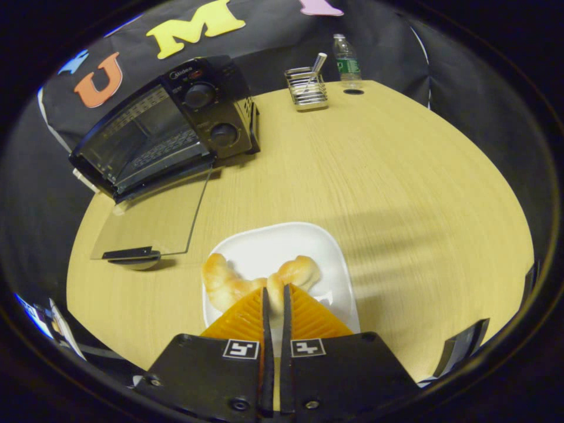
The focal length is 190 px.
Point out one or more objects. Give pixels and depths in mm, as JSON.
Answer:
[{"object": "wooden table", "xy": [396, 176], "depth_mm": 189}, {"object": "croissant", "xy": [224, 288], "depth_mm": 139}, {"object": "white plate", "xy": [331, 258], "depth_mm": 155}]

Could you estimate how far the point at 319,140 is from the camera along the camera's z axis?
0.864 ft

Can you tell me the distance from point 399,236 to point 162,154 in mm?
392

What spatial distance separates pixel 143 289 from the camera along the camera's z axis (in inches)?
7.50

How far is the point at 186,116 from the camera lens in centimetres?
19.9

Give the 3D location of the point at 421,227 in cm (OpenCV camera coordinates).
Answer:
(13.5, 1.7, 14.7)

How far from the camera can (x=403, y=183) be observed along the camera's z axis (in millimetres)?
181

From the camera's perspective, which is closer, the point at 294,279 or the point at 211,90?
the point at 294,279

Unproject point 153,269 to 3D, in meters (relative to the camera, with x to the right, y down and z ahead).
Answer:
(-0.178, 0.091, 0.208)

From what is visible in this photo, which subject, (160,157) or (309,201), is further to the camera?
(160,157)

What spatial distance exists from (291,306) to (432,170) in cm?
23.6

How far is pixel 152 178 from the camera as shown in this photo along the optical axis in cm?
29.0

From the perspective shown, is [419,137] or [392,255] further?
[419,137]

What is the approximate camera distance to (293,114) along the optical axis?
13.44 inches

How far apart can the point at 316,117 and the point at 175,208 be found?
0.998 feet

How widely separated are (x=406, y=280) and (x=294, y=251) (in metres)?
0.11

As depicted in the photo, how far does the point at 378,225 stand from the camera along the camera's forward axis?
0.16 meters

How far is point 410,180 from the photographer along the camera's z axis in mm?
181
